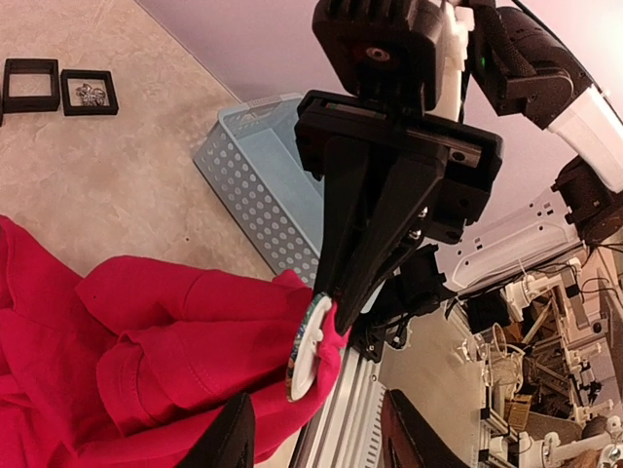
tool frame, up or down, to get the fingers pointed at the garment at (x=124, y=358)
Down.
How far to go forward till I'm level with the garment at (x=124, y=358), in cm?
5.1 cm.
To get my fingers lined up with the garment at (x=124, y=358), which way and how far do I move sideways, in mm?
Left 101 mm.
